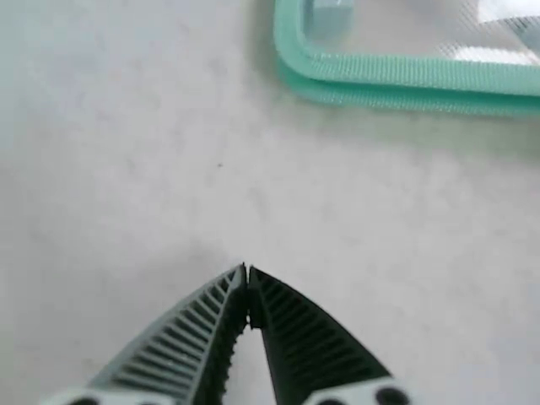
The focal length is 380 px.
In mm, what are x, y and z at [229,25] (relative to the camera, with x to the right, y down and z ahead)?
(-20, -92, 195)

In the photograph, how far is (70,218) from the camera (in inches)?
7.31

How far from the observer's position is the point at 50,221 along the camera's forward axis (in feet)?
0.610

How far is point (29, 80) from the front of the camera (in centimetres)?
19.7

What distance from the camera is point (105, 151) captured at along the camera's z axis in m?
0.190

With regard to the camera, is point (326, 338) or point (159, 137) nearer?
point (326, 338)

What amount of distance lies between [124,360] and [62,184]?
0.130 meters

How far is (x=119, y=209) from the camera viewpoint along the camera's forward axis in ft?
0.606

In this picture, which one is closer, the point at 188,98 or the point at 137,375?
the point at 137,375

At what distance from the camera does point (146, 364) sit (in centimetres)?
8.9

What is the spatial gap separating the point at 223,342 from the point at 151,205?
10.1 centimetres

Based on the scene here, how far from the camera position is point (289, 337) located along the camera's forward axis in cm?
9.9

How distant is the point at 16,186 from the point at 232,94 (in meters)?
0.116

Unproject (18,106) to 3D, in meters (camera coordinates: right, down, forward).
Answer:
(-0.129, -0.051, 0.196)

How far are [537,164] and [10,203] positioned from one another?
0.252 meters

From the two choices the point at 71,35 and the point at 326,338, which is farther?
the point at 71,35

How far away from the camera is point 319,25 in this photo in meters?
0.183

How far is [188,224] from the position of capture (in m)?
0.182

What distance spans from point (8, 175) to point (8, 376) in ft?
0.315

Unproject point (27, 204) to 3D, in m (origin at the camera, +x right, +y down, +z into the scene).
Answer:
(-0.119, -0.001, 0.188)
